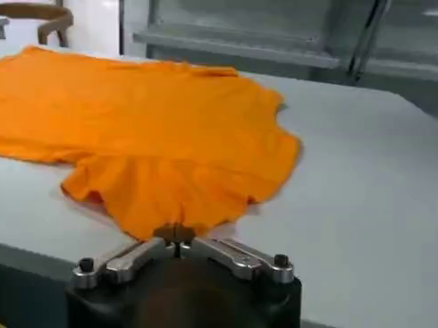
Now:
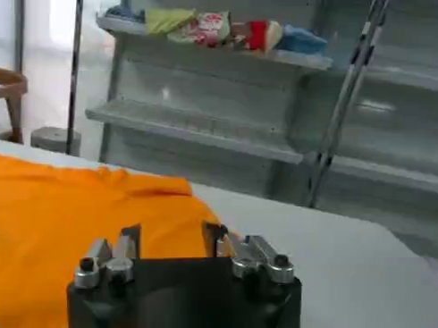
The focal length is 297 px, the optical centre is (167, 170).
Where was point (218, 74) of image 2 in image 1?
out of view
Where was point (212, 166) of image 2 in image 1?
hidden
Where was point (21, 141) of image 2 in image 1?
hidden
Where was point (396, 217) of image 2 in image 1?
[432, 117]
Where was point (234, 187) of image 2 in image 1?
hidden
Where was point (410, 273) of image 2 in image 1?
[404, 114]
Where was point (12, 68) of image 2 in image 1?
[53, 3]
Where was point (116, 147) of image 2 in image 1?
hidden
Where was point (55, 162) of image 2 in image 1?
[136, 60]
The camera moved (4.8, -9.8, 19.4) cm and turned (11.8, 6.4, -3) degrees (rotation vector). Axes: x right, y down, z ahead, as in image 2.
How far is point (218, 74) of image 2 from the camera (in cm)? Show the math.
Same point in image 1: out of view, so can't triangulate
Estimated depth ≈ 144.8 cm
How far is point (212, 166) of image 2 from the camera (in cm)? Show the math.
Same point in image 1: hidden, so can't triangulate
Estimated depth ≈ 157.0 cm
